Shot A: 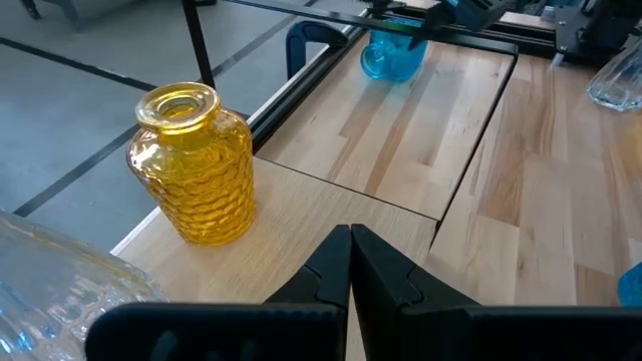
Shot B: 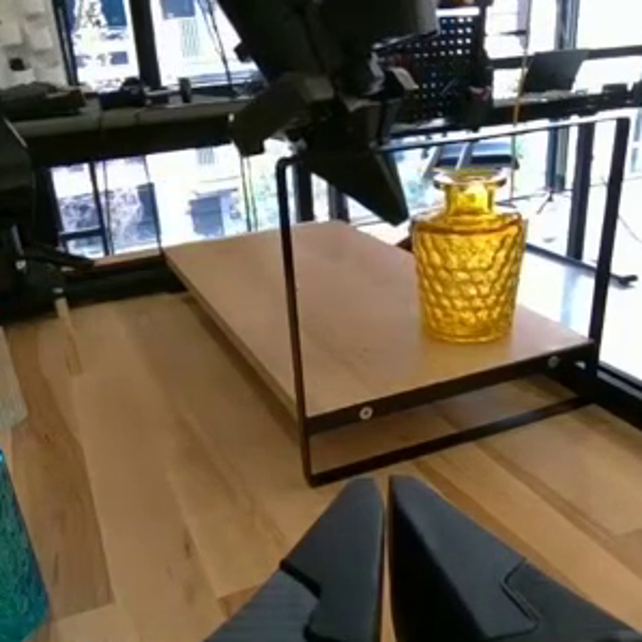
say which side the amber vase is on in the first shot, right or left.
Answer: left
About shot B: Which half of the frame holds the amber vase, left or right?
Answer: right
